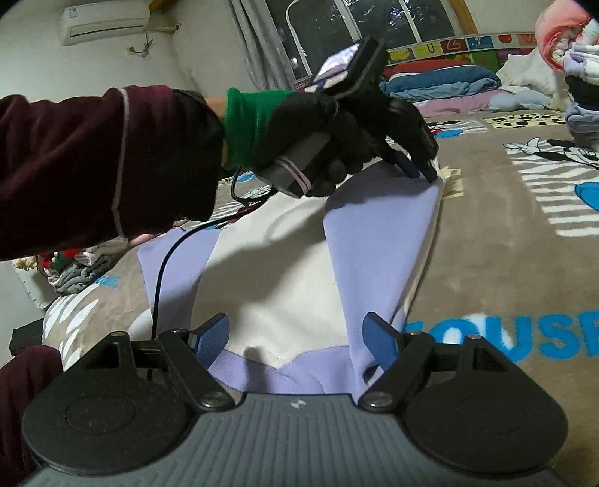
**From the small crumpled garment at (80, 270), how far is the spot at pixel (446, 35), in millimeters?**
approx 1941 millimeters

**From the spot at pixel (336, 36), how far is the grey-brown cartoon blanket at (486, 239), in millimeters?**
approx 1839 millimeters

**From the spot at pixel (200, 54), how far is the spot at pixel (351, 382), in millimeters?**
approx 2578 millimeters

